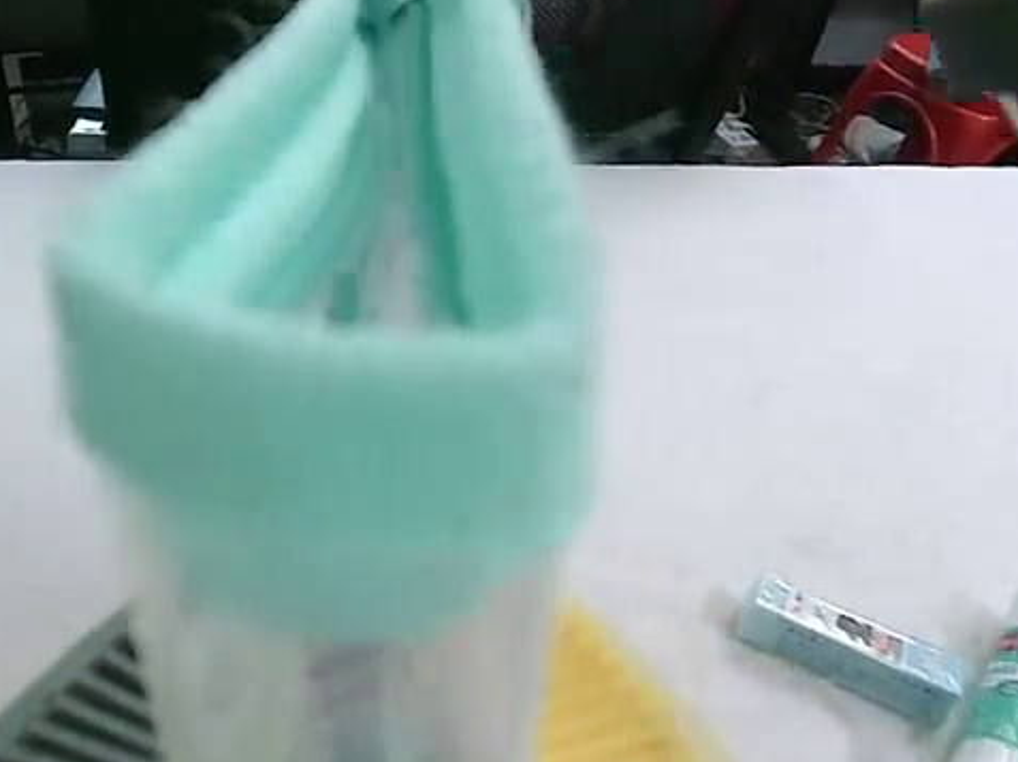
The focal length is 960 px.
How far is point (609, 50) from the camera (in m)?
0.628
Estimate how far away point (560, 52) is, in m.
0.627
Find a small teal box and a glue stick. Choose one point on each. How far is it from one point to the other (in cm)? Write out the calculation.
Small teal box: at (848, 641), depth ≈ 26.9 cm
Glue stick: at (997, 709), depth ≈ 25.5 cm
Gap in the image plane ≈ 3.6 cm
Depth gap = 26.9 - 25.5 = 1.4 cm
Total distance = sqrt(gap in the image plane^2 + depth gap^2) = sqrt(3.6^2 + 1.4^2) = 3.9 cm
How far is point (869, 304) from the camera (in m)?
0.422
